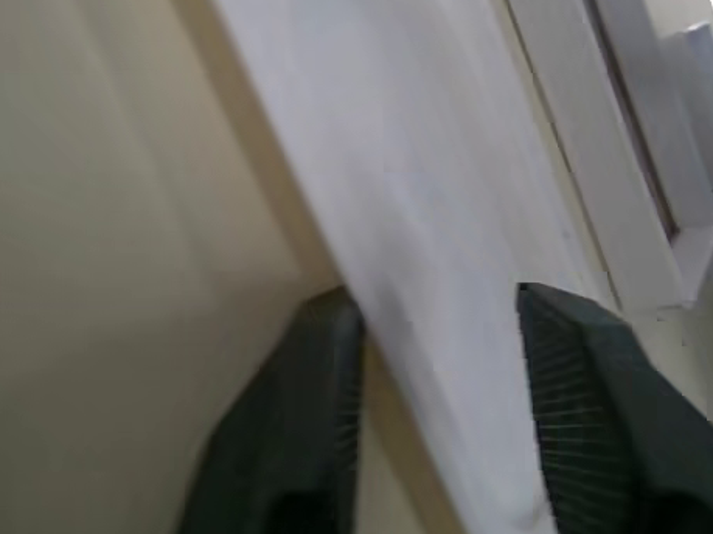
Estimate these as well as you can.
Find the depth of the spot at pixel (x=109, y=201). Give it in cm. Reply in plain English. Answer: It's roughly 8.2 centimetres from the lens.
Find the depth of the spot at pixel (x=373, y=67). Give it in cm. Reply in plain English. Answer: It's roughly 14.1 centimetres from the lens.
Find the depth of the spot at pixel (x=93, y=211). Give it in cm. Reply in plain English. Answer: It's roughly 8.0 centimetres from the lens.
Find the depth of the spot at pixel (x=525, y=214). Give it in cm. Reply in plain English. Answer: It's roughly 19.8 centimetres from the lens.
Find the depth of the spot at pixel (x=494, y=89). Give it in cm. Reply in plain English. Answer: It's roughly 19.8 centimetres from the lens.
